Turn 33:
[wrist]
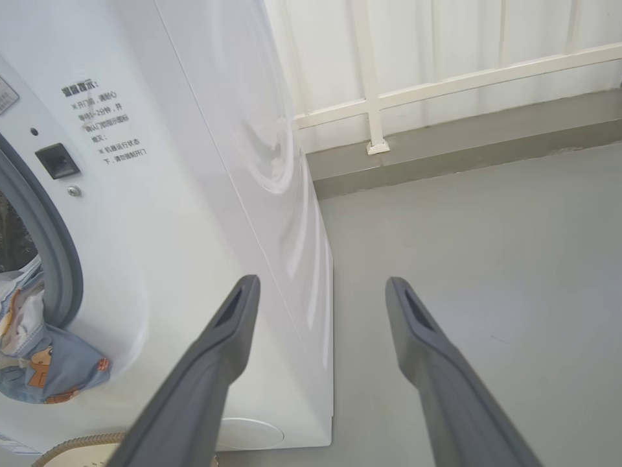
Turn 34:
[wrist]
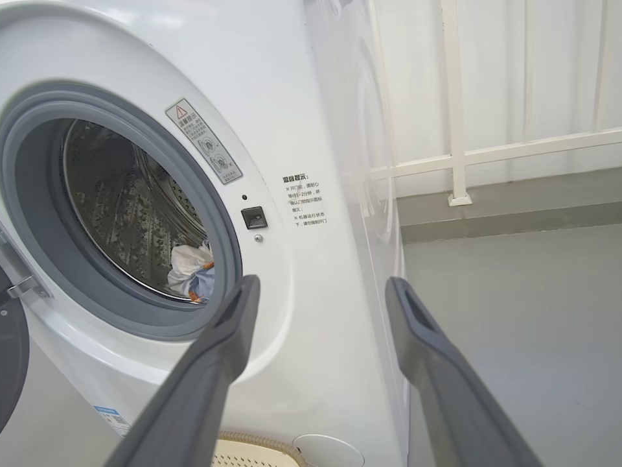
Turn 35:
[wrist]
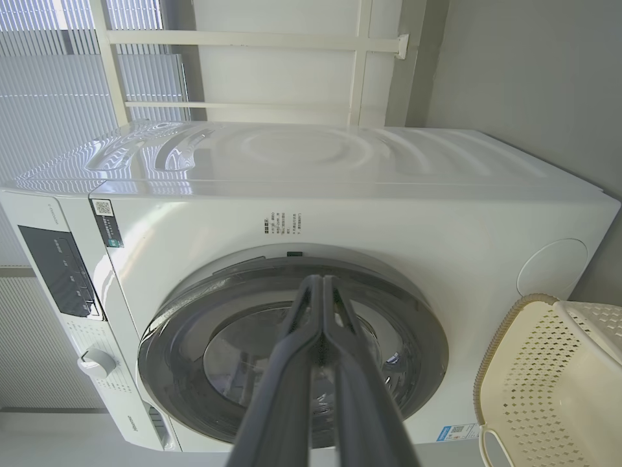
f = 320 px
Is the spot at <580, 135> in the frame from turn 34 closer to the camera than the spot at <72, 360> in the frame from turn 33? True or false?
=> False.
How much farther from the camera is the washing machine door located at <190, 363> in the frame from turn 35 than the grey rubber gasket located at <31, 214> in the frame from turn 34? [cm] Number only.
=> 7.2
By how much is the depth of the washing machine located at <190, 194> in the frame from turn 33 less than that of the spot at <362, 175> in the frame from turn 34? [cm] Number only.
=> 12.8
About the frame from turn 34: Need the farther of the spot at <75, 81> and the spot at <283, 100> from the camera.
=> spot at <75, 81>
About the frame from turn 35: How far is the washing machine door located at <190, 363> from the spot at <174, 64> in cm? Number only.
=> 97.9
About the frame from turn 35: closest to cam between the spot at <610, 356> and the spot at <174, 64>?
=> spot at <610, 356>
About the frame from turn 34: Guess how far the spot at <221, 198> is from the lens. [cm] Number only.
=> 31.5
